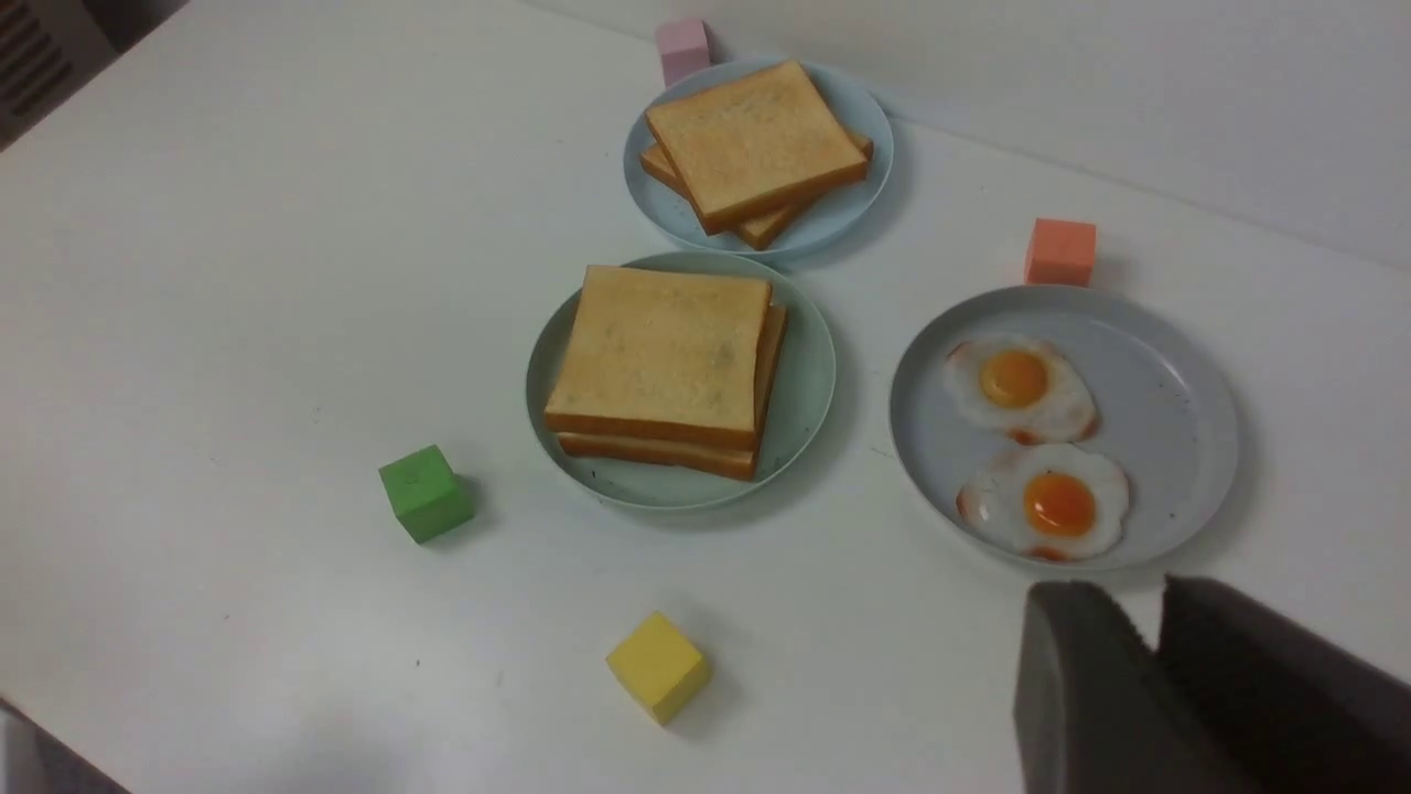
[request] If a label said the toast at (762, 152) is longer than the yellow block at (658, 665), would the label be inaccurate?
[reply] No.
[request] If the photo were flipped upside down, which of the toast or the yellow block at (658, 665) would end up nearer the bottom edge?
[reply] The toast.
[request] Which would hide a larger part of the camera image when carried close to the lens, the toast or the yellow block at (658, 665)?
[reply] The toast.
